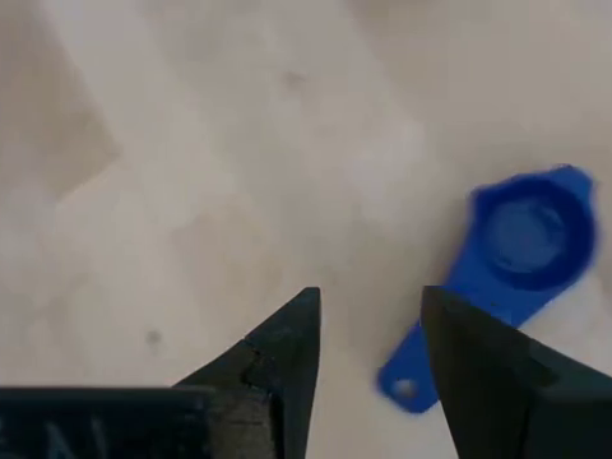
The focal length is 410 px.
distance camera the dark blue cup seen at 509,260 The distance between the lens and the dark blue cup seen at 509,260 is 7.2 inches.
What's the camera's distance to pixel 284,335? Looking through the camera, pixel 284,335 is about 2.9 inches away.
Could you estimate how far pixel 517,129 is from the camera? Looking through the camera, pixel 517,129 is about 7.8 inches away.
